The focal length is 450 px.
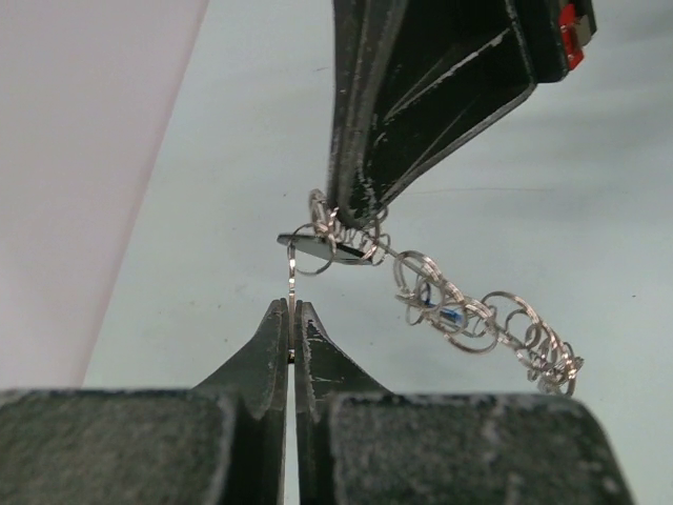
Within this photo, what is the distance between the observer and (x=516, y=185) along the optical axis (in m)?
0.420

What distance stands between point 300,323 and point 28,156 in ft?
2.117

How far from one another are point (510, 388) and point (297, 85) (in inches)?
18.13

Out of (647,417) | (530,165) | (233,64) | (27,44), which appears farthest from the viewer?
(233,64)

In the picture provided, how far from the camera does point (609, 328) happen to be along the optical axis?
0.351 meters

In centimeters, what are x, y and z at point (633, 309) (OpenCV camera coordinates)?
(21.6, 4.2, 34.7)

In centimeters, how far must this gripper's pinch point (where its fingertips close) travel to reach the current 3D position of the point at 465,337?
28.7

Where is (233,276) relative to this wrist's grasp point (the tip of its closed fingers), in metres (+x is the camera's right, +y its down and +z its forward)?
(-0.116, 0.011, 0.417)

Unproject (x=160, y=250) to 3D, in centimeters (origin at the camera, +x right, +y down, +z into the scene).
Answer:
(-26.6, -0.2, 66.2)

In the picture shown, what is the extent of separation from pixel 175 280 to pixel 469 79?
548 millimetres

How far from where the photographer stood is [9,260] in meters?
0.574

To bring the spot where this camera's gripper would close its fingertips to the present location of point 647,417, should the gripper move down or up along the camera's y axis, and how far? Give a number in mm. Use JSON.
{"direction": "down", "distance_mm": 92}

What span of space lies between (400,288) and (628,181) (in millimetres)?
205

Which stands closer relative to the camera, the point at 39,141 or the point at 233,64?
the point at 39,141

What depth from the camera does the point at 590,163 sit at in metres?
0.395

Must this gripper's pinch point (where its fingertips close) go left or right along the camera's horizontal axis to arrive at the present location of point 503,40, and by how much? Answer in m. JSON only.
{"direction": "right", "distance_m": 0.068}

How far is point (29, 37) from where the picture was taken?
582mm

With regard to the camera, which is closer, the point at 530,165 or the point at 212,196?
the point at 530,165

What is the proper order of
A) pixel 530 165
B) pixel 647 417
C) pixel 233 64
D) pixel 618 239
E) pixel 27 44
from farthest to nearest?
pixel 233 64
pixel 27 44
pixel 530 165
pixel 618 239
pixel 647 417

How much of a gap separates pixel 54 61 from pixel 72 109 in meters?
0.068

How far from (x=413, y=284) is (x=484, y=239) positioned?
0.076m

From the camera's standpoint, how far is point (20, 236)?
584 mm

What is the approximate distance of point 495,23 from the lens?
147 millimetres

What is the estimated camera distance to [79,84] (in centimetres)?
64.1

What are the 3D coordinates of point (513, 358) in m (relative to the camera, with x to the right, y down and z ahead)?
(0.142, 0.085, 0.376)

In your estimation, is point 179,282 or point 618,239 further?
point 179,282

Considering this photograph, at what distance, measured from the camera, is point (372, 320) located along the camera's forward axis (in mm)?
450
